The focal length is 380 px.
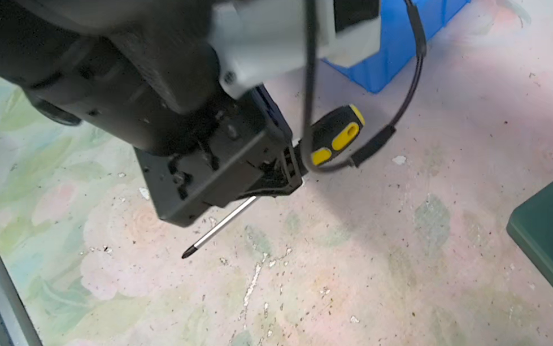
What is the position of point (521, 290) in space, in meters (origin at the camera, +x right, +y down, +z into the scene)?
(0.184, 0.083, 0.251)

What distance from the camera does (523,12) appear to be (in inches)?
14.97

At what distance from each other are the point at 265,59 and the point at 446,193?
0.211 meters

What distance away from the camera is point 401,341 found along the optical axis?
26.2 centimetres

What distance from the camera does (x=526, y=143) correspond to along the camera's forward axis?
0.999 feet

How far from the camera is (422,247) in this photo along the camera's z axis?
289mm

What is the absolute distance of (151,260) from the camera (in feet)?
1.177

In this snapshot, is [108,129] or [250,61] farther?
[108,129]

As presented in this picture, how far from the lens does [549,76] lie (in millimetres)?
331

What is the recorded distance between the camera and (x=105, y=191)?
41.2 centimetres

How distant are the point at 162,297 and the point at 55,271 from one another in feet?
0.351

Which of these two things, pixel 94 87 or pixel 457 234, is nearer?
pixel 94 87

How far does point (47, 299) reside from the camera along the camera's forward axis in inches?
14.61

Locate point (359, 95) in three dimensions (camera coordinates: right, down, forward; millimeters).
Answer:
(87, -74, 386)

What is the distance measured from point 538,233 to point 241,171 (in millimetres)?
219

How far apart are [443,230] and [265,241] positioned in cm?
15.1

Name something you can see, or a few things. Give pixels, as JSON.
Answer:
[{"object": "screwdriver", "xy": [338, 131]}]

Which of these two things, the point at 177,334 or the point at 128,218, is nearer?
the point at 177,334
